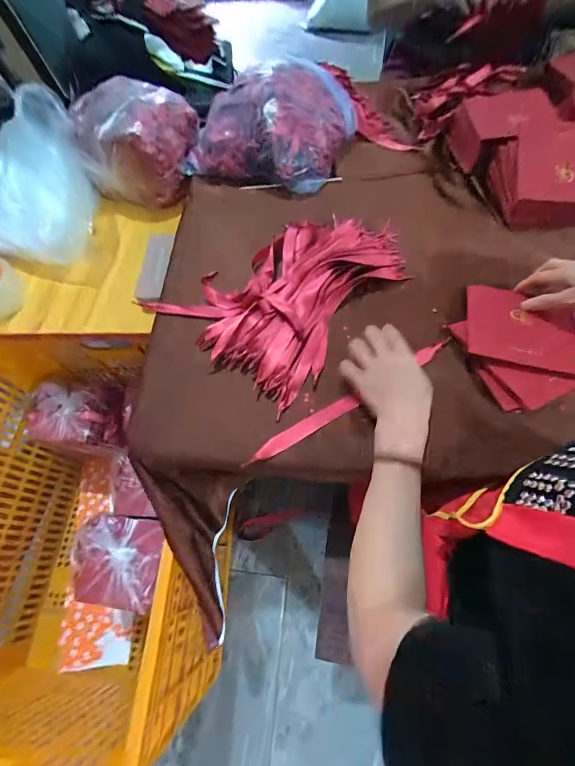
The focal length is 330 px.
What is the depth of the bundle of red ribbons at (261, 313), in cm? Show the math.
Opposite edges: (350, 219), (214, 369)
Actual size ≈ 29.7 cm
Size in pixels = √((350 - 214)² + (369 - 219)²) = 202 px
Depth = focal length × actual size / size in pixels = 330 × 29.7 / 202 = 48.5 cm
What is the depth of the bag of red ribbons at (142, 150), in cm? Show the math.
Opposite edges: (134, 79), (135, 203)
Actual size ≈ 25.2 cm
Size in pixels = √((135 - 134)² + (203 - 79)²) = 124 px
Depth = focal length × actual size / size in pixels = 330 × 25.2 / 124 = 67.1 cm
